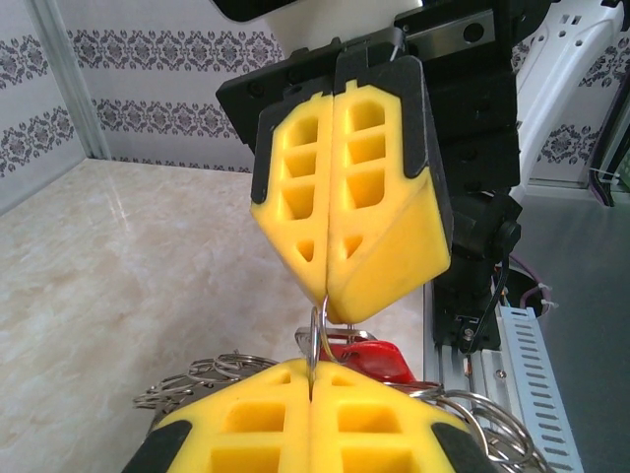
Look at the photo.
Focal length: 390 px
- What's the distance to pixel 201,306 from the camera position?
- 48.2 centimeters
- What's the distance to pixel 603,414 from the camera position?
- 36.0 centimeters
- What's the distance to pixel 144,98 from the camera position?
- 79.8 centimeters
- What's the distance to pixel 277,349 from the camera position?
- 42.9 centimeters
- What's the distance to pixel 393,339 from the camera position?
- 43.5 centimeters
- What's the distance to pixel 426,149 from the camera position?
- 9.3 centimeters
